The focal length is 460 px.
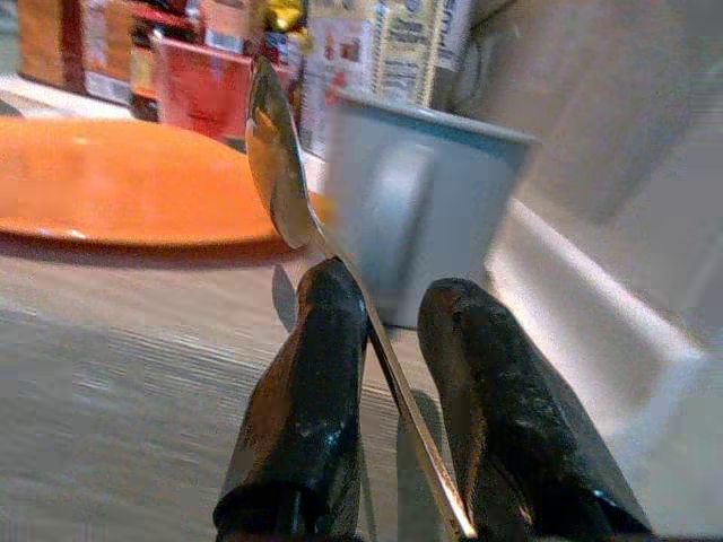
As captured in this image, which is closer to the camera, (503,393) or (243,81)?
(503,393)

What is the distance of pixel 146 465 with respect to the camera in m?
0.147

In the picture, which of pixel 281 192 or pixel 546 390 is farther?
pixel 281 192

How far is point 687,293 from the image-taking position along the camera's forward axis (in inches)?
5.93

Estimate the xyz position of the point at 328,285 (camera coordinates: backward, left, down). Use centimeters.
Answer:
(-9.2, 0.7, 0.4)

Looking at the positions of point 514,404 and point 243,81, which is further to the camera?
point 243,81

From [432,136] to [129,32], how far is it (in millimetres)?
483

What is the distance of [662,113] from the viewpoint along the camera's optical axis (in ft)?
0.605

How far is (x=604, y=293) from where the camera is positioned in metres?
0.181

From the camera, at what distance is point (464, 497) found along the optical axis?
69mm

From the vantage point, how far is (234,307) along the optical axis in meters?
0.157

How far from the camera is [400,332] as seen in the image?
0.528ft

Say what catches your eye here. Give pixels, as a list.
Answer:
- spoon (277, 169)

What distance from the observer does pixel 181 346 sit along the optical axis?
0.132m

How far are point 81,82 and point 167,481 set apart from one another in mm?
523

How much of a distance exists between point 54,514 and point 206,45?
37.0 centimetres

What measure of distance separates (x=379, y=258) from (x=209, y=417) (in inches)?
2.86

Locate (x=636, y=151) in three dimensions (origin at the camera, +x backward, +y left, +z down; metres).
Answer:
(-0.196, -0.119, -0.049)
